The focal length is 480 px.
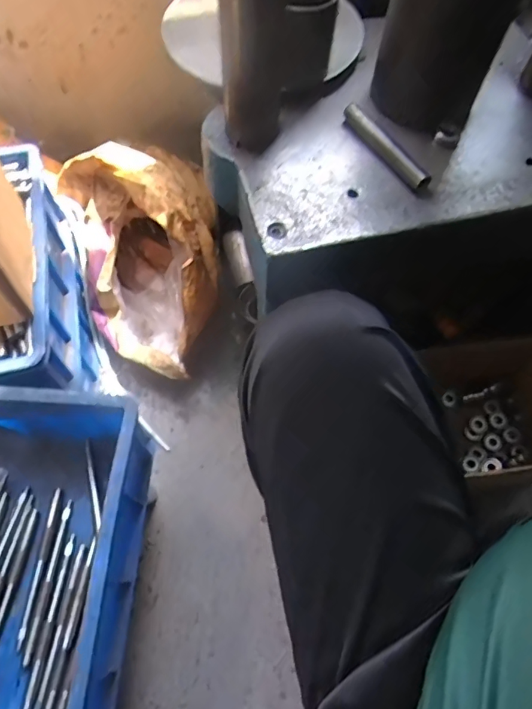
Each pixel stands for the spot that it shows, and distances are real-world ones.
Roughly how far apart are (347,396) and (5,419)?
0.510 m

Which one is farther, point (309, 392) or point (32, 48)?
point (32, 48)

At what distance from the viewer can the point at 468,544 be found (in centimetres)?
40.7

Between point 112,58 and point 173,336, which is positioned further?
point 112,58

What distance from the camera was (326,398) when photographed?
0.369 meters

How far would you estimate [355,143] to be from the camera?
1.818 ft

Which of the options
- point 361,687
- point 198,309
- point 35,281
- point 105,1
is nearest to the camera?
point 361,687

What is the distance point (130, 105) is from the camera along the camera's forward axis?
1044mm

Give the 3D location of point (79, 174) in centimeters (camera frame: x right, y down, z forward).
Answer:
(-32.7, -31.5, 82.9)

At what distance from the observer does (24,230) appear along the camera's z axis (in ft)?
2.161

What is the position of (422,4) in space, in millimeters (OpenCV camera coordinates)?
(163, -363, 486)

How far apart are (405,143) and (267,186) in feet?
0.548

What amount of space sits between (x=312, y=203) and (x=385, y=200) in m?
0.080

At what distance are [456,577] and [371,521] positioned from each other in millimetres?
96

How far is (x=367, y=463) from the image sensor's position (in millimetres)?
362

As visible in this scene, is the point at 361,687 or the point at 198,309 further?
the point at 198,309

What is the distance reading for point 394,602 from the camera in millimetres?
346

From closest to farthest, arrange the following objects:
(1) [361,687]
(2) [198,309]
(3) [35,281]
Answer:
(1) [361,687], (3) [35,281], (2) [198,309]

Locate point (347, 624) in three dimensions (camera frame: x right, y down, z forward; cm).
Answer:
(6.0, 19.9, 35.6)

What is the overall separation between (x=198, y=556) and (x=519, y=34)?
88.9 cm

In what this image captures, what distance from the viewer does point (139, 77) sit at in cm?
99.3

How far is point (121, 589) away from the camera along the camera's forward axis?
58.6cm

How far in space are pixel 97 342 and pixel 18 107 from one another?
57.0cm
